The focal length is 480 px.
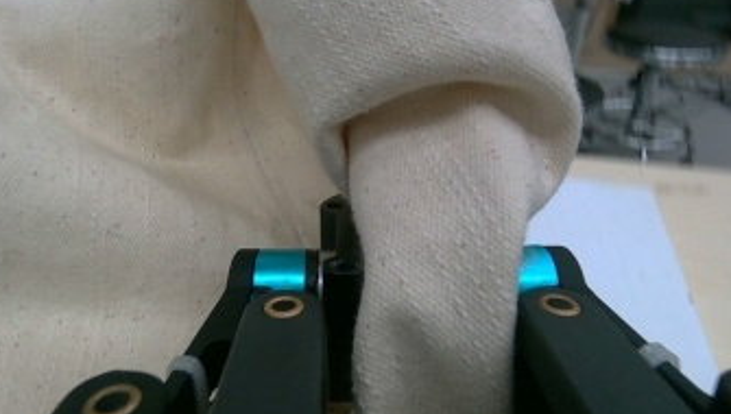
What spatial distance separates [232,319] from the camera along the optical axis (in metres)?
0.08

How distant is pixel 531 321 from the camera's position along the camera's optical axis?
0.07 meters

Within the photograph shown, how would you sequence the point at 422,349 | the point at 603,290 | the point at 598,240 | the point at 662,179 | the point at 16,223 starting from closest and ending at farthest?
the point at 422,349, the point at 16,223, the point at 603,290, the point at 598,240, the point at 662,179

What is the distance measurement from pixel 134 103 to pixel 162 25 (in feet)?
0.09

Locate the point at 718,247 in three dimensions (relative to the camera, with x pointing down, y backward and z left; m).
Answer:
(0.030, -0.365, -0.264)

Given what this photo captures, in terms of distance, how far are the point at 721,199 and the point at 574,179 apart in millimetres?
129

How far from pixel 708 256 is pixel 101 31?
0.41 metres

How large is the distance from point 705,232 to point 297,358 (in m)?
0.42

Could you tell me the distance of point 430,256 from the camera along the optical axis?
72 mm

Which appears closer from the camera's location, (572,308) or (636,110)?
(572,308)

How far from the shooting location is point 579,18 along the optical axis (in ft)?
5.83

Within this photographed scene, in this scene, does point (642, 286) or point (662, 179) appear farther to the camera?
point (662, 179)

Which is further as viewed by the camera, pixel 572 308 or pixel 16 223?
pixel 16 223

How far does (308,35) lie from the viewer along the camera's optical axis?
78 millimetres

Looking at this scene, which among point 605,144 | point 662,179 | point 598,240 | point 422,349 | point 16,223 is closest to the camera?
point 422,349

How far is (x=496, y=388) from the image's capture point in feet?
0.23

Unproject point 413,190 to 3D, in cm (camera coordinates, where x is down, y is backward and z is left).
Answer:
(-0.3, -7.5, -0.7)

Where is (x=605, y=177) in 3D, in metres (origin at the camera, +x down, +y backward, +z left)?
(-0.026, -0.427, -0.210)

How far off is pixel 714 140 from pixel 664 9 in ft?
2.12

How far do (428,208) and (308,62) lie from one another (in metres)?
0.03

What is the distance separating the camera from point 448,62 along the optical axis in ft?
0.24

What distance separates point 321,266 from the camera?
8.9 cm

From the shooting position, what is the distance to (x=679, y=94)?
232.0 centimetres
